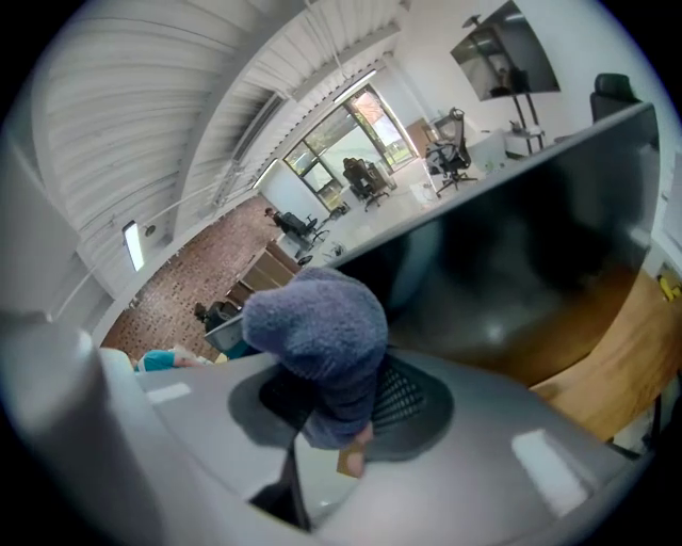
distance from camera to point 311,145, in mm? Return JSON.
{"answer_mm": 3872}

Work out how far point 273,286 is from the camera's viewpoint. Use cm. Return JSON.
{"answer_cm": 257.5}

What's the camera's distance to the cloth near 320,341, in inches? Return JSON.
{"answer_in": 2.4}

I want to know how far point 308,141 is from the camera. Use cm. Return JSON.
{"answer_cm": 379.1}

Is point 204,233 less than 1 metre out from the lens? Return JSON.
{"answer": false}

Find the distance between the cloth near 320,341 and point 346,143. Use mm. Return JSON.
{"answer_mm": 5033}

